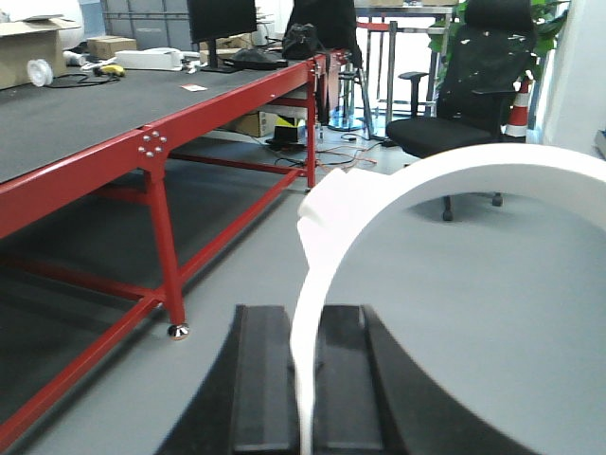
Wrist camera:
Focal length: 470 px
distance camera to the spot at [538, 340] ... 1.66 m
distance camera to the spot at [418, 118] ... 2.72 m
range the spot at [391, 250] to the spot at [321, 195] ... 2.06 m
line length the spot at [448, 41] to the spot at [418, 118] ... 1.12 m
